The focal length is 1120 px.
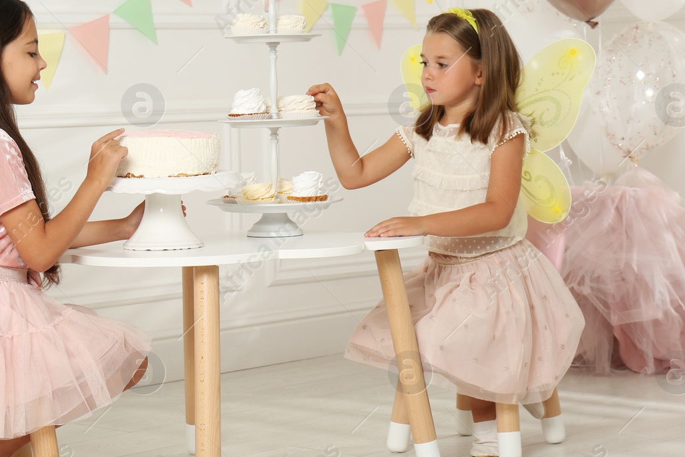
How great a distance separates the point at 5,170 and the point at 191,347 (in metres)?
0.74

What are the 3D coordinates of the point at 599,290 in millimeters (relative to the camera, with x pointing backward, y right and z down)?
(-3816, 859, 207)

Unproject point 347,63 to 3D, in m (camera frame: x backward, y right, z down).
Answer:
(-4.38, 0.02, -0.64)

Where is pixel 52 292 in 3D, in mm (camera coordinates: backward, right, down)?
(-3575, -936, 206)

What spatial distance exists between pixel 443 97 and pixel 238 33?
1.81 ft

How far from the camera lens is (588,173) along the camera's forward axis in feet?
15.6

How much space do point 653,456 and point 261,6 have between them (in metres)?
2.13

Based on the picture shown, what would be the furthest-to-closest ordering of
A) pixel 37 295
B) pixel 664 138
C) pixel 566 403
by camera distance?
pixel 664 138
pixel 566 403
pixel 37 295

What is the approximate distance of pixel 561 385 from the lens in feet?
12.0

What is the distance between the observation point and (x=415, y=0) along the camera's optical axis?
462cm

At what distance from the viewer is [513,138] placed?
8.96 ft

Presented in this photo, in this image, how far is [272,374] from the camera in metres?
3.95

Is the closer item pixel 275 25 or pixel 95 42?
pixel 275 25

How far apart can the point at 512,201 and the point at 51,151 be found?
1620 millimetres

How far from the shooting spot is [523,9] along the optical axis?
4381 mm

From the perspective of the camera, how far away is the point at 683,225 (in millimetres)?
3959

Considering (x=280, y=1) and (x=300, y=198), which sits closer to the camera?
(x=300, y=198)

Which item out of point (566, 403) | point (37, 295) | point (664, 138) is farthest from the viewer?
point (664, 138)

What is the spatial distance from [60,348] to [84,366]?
0.20 feet

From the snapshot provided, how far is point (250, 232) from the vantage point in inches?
104

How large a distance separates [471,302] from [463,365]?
0.16m

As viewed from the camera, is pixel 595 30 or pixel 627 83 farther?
pixel 595 30

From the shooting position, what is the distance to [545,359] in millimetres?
2718
